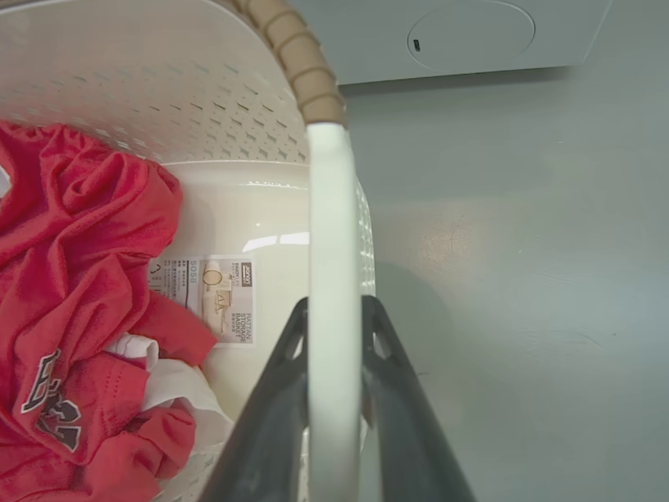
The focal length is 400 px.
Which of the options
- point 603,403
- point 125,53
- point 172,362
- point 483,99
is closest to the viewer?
point 125,53

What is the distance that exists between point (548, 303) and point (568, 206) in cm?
7.1

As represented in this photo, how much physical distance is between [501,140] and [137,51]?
9.44 inches

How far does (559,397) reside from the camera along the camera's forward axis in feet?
0.853

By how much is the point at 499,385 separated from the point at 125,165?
26.1cm

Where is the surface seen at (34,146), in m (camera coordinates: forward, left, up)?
(0.201, 0.141, 0.049)

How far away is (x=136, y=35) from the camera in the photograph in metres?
0.155

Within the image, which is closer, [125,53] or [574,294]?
[125,53]

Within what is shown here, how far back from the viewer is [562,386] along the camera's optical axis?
0.856 feet

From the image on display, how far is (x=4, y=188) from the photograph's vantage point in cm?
20.3

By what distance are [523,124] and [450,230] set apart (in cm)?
9.3

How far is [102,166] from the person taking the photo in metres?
0.195

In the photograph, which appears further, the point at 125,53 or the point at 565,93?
the point at 565,93

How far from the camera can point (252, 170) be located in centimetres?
22.5

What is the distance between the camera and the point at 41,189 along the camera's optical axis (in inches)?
7.83

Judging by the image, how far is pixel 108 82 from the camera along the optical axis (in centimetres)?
18.2

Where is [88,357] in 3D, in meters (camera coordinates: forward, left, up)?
(0.174, 0.106, -0.046)
